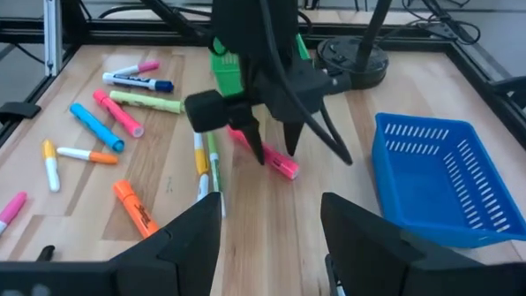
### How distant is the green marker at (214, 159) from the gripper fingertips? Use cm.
25.7

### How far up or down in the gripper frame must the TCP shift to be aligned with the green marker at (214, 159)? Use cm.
8.0 down

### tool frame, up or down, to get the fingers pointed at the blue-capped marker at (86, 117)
down

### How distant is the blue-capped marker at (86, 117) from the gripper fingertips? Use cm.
38.4

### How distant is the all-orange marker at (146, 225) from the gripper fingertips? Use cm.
22.5

